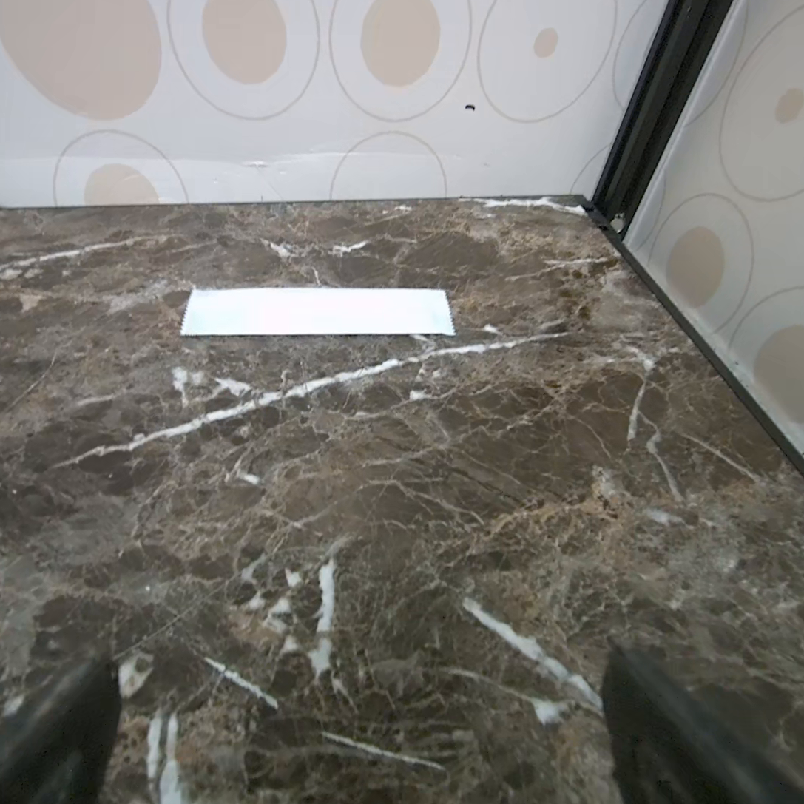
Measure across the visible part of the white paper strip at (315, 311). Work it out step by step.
Physical size ≈ 15.9 cm
Edge pixels: (185, 311), (450, 311)
Apparent size = 450 - 185 = 265 px
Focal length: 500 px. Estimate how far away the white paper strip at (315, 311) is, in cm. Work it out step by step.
Distance = focal length * physical size / apparent size = 500 * 15.9 / 265 = 30.0 cm
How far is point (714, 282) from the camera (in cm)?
37.2
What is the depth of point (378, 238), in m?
0.361
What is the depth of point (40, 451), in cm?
22.9
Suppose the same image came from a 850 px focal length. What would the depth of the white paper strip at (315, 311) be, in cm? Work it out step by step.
Distance = focal length * physical size / apparent size = 850 * 15.9 / 265 = 51.0 cm
